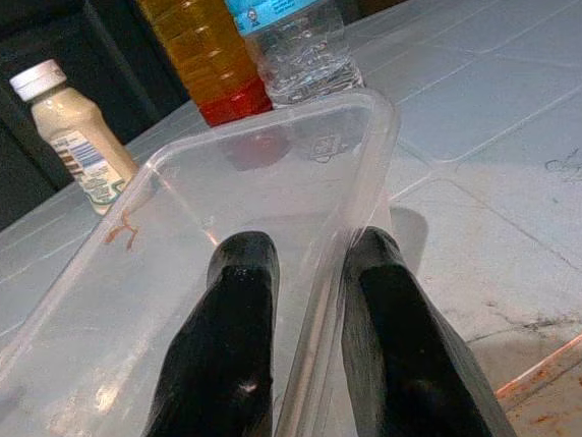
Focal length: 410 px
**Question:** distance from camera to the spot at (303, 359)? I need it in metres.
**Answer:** approx. 0.086 m

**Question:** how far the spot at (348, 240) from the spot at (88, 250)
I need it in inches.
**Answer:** approx. 4.5 in

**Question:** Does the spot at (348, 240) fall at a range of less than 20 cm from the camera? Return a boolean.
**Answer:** true

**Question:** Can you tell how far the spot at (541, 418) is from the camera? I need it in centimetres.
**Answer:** approx. 9.9 cm

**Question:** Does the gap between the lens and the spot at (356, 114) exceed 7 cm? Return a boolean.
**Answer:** true

